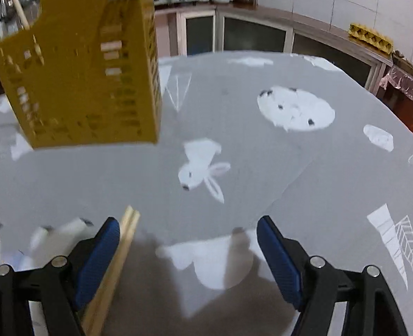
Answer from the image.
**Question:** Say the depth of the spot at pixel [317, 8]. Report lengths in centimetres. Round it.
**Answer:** 111

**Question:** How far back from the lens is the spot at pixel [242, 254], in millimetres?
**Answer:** 129

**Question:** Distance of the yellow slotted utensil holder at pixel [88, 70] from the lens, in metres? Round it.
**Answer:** 0.14

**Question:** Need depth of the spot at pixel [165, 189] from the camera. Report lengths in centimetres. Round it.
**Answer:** 16

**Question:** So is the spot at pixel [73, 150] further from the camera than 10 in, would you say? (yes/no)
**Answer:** No

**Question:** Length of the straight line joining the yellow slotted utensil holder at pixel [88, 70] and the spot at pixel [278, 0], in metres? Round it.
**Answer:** 1.83

